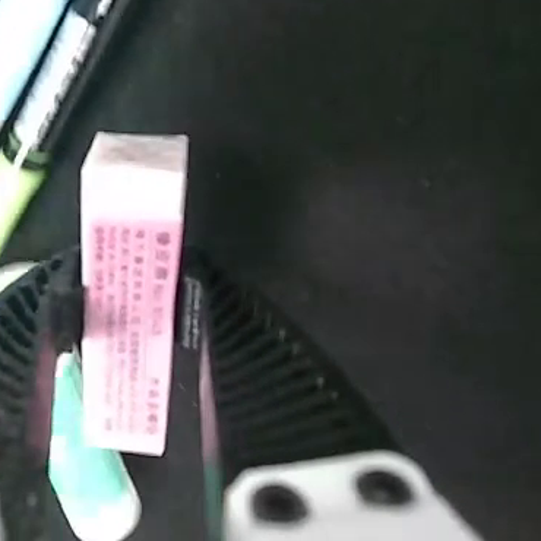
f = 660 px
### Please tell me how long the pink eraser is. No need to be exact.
roughly 7 cm

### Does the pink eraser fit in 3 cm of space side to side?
yes

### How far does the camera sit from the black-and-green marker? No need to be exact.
roughly 13 cm

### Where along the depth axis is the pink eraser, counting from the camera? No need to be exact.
roughly 13 cm

